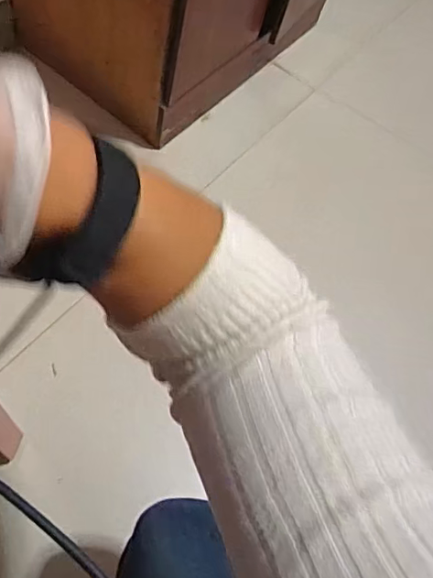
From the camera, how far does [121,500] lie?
2.638 feet

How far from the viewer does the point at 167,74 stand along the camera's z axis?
3.069ft

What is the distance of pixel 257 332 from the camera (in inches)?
10.71

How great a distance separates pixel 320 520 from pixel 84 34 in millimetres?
1040

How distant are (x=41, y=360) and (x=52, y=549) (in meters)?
0.28

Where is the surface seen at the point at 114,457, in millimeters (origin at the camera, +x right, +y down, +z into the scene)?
(-168, 257, 823)

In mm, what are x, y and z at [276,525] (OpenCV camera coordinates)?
(19, 92, 229)

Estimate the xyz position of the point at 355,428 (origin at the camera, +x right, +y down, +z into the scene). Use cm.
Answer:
(5.3, 5.6, 24.4)

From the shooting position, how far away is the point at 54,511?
2.624ft

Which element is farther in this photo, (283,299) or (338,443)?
(283,299)

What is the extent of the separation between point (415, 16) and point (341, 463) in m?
1.57

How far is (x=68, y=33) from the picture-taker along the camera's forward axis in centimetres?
102.6

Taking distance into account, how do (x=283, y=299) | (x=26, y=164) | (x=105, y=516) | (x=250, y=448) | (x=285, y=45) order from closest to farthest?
(x=26, y=164) → (x=250, y=448) → (x=283, y=299) → (x=105, y=516) → (x=285, y=45)

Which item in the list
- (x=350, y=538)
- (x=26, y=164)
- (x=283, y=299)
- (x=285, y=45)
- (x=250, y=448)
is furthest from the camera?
(x=285, y=45)

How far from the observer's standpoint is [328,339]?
28.0 cm

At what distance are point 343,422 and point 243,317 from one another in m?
0.06

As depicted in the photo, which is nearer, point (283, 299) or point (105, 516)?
point (283, 299)

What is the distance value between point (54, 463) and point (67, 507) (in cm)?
6.6

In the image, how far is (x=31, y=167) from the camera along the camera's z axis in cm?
17.3

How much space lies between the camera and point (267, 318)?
273 mm

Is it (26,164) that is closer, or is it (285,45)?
(26,164)

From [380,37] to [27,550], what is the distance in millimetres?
1504

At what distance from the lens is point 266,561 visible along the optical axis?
0.749 ft
